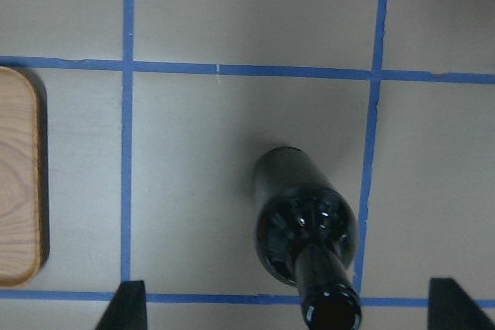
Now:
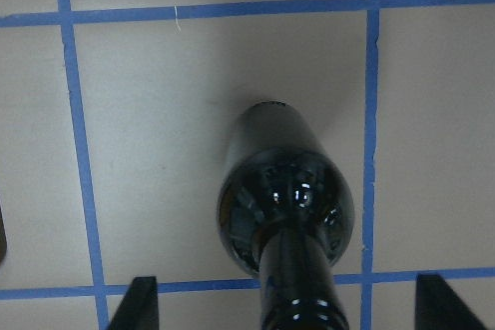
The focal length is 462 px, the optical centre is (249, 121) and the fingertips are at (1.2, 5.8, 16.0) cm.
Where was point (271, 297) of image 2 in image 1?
[308, 284]
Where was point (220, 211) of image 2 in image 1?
[257, 230]
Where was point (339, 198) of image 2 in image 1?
[348, 225]
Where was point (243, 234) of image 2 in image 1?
[278, 248]
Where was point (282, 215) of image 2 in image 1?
[308, 234]
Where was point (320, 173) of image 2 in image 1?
[335, 205]
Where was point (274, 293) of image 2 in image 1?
[310, 281]
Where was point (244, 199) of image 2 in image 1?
[277, 222]
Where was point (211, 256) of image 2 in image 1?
[225, 273]
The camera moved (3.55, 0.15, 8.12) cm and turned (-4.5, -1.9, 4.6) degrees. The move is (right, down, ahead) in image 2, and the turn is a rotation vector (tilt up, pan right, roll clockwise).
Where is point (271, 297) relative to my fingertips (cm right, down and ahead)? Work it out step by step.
In image 1: (308, 284)
Lens distortion: small
Without the rotation = (308, 284) rotated by (4.5, 1.9, -4.6) degrees = (333, 239)
Parallax in x = 333 − 271 = 62 px
Pixels from centre = 333 − 249 = 84 px
Depth = (focal length × move right − pixels from centre × move ahead) / parallax = (462 × 3.55 − 84 × 8.12) / 62 = (1640.1 − 682.08) / 62 = 958.02 / 62 = 15.5 cm
Right of the camera = (x − centre x) × depth / focal length = (271 − 249) × 15.5 / 462 = 0.7 cm
Down from the camera = (y − centre y) × depth / focal length = (297 − 121) × 15.5 / 462 = 5.9 cm
Offset = (right, down, depth) − fingertips = (0.7, 5.9, 15.5) − (1.2, 5.8, 16.0) = (-0.5, 0.1, -0.5) cm
Between the fingers? yes
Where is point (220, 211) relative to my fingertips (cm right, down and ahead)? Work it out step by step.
In image 1: (257, 230)
Lens distortion: small
Without the rotation = (257, 230) rotated by (4.5, 1.9, -4.6) degrees = (279, 191)
Parallax in x = 279 − 220 = 59 px
Pixels from centre = 279 − 249 = 30 px
Depth = (focal length × move right − pixels from centre × move ahead) / parallax = (462 × 3.55 − 30 × 8.12) / 59 = (1640.1 − 243.6) / 59 = 1396.5 / 59 = 23.7 cm
Right of the camera = (x − centre x) × depth / focal length = (220 − 249) × 23.7 / 462 = -1.5 cm
Down from the camera = (y − centre y) × depth / focal length = (211 − 121) × 23.7 / 462 = 4.6 cm
Offset = (right, down, depth) − fingertips = (-1.5, 4.6, 23.7) − (1.2, 5.8, 16.0) = (-2.7, -1.2, 7.7) cm
Between the fingers? no
